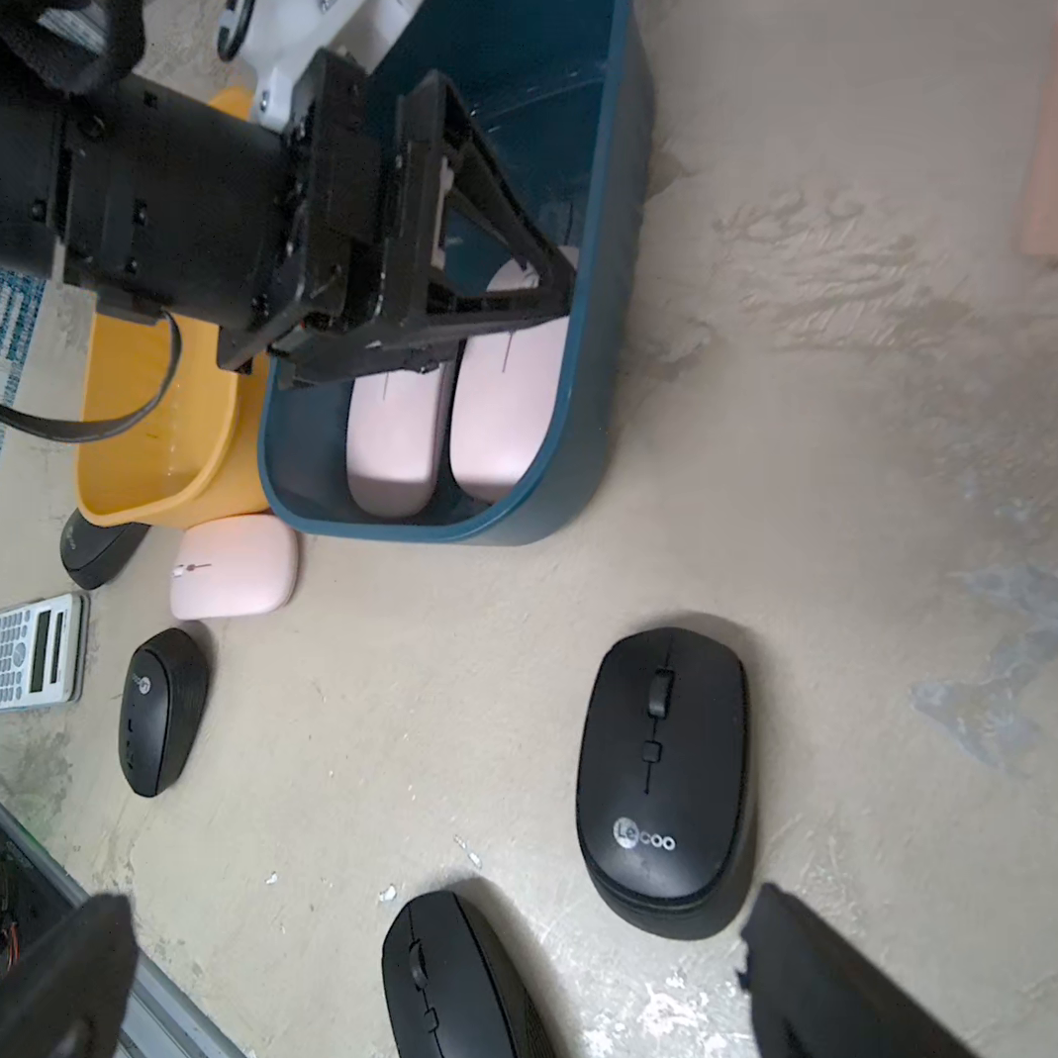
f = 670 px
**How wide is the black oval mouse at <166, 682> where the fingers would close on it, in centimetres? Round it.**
5cm

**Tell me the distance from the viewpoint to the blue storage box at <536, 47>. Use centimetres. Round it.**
32cm

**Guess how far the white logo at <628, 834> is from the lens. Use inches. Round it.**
9in

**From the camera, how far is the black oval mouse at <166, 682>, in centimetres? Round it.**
40cm

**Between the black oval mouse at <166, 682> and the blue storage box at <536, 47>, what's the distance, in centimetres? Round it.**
37cm

